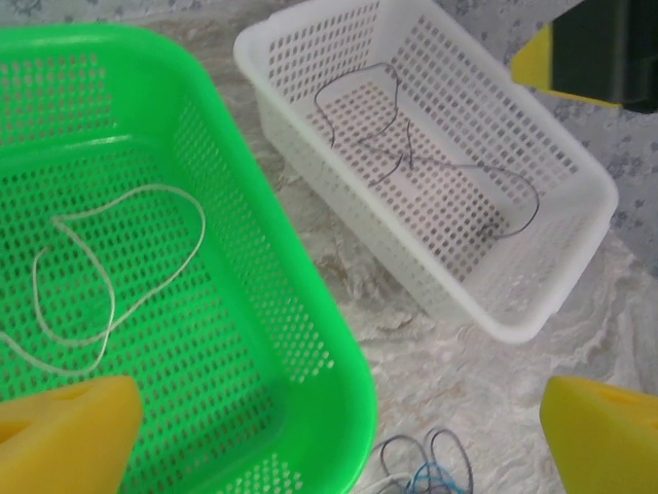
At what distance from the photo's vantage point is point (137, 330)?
0.312 meters

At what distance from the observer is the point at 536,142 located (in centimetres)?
44.9

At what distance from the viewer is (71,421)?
72 mm

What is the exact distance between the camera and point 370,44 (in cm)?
48.3

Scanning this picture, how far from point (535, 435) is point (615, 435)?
387 mm

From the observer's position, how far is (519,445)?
384 mm

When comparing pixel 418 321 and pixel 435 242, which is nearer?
pixel 418 321

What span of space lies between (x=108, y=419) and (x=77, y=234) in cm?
29.7

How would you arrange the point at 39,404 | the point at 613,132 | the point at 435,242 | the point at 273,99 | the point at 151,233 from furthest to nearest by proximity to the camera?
the point at 613,132, the point at 435,242, the point at 151,233, the point at 273,99, the point at 39,404

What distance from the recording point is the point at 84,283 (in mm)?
313

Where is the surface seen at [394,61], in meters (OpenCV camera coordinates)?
(0.075, -0.233, 0.502)

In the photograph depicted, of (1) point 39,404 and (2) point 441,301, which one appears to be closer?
(1) point 39,404

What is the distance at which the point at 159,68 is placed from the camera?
0.326m

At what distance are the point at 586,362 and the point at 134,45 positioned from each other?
54.6cm

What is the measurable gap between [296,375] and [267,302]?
0.201ft

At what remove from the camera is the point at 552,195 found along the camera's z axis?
46.0 centimetres

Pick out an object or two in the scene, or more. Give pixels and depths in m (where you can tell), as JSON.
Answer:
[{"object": "green basket", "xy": [314, 298], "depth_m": 0.273}, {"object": "white basket", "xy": [360, 228], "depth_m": 0.388}, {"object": "whitish cable", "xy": [202, 224]}, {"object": "dark cable", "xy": [409, 154]}]

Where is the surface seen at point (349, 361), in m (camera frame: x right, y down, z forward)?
(0.010, 0.075, 0.264)
